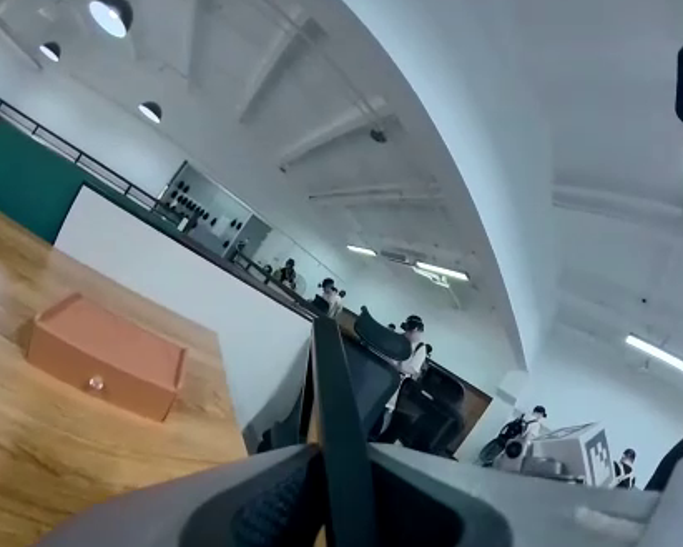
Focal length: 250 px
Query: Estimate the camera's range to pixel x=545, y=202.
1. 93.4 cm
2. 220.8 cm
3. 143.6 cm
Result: 2
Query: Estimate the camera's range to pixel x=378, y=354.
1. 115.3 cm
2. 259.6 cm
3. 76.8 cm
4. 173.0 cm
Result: 1
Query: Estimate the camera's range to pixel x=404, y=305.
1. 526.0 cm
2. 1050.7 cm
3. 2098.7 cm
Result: 1
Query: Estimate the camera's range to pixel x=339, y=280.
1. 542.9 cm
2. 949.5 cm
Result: 1
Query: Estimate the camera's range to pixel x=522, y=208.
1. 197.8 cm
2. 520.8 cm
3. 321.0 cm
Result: 1
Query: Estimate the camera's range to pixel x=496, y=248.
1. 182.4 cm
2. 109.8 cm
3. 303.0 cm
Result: 1
